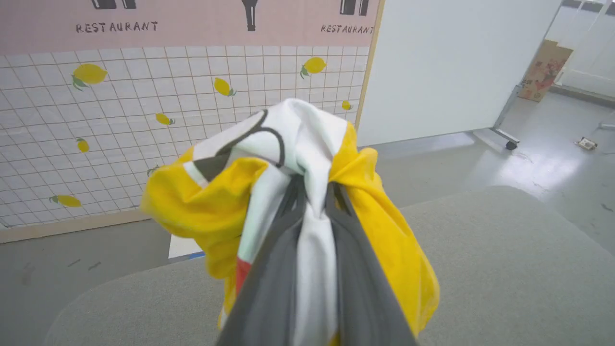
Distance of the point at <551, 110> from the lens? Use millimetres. 1990 mm
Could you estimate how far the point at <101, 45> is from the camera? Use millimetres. 531 mm
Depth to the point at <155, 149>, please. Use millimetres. 730 mm
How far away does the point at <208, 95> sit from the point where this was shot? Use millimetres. 682 mm
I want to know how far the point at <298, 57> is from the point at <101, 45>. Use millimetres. 485 mm
